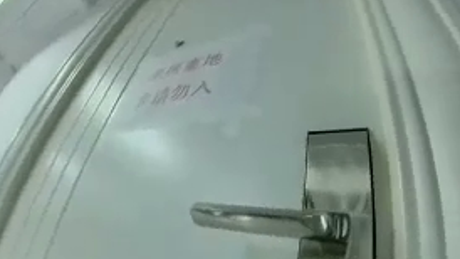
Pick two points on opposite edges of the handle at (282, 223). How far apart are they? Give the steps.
Physical size ≈ 13.1 cm
Edge pixels: (191, 216), (348, 228)
Size in pixels = √((348 − 191)² + (228 − 216)²) = 157 px
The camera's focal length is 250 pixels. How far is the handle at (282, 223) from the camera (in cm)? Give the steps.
Distance from the camera = focal length × physical size / size in pixels = 250 × 13.1 / 157 = 20.9 cm
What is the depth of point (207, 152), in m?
0.35
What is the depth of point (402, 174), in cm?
19.3
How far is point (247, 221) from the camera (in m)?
0.20
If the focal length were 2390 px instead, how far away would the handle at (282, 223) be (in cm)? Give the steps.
Distance from the camera = focal length × physical size / size in pixels = 2390 × 13.1 / 157 = 199.4 cm
